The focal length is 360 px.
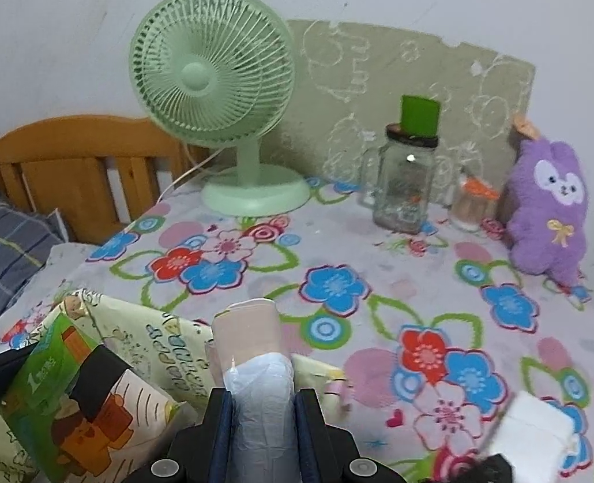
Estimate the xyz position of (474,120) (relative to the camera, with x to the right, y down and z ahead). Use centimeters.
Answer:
(28.4, -20.4, 49.9)

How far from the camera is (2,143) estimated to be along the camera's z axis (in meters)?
0.822

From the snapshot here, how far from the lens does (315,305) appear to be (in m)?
0.356

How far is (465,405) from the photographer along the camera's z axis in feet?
0.844

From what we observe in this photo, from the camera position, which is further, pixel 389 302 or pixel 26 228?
pixel 26 228

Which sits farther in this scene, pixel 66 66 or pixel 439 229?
pixel 66 66

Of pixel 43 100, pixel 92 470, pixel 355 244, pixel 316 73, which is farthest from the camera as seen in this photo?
pixel 43 100

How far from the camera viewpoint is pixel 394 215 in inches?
18.60

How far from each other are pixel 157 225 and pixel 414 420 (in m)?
0.420

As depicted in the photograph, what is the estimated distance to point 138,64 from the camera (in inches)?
15.34

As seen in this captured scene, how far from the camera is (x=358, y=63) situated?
0.519m

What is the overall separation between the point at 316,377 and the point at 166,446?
9.7cm

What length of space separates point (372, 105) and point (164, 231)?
38.0 cm

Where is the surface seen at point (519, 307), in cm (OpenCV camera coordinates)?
(27.4, 6.5, 36.8)

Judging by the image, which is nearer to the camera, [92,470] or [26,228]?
[92,470]

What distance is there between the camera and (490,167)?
524 mm

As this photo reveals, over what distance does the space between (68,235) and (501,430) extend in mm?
1071

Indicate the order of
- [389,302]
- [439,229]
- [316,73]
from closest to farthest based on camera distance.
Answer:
[389,302] → [439,229] → [316,73]

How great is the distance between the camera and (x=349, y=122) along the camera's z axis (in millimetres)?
576

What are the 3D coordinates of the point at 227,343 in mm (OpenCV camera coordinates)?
(-26, 38, 130)

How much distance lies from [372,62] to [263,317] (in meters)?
0.511

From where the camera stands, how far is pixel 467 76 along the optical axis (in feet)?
1.535

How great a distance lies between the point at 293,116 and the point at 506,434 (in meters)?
0.556
